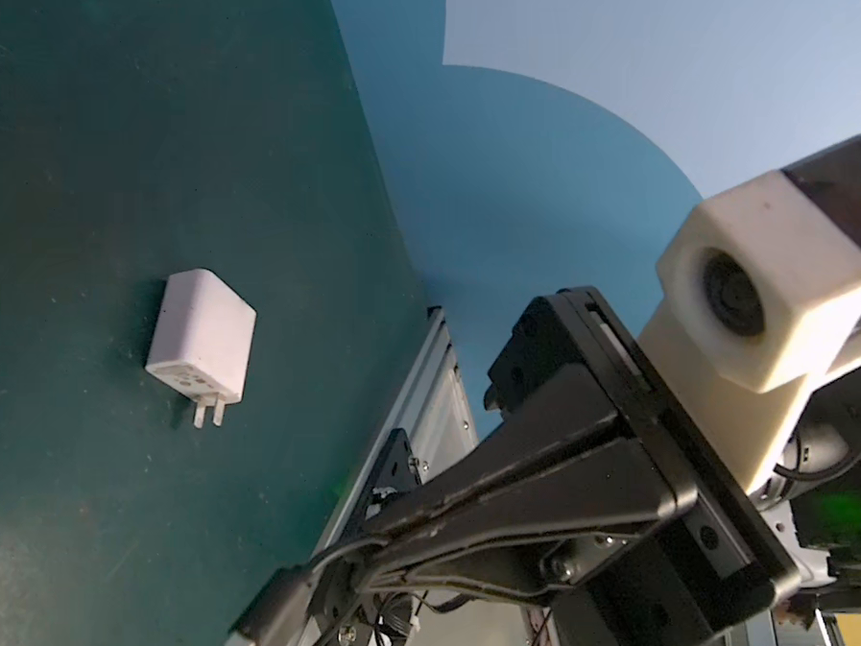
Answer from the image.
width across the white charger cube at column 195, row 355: 4.9 cm
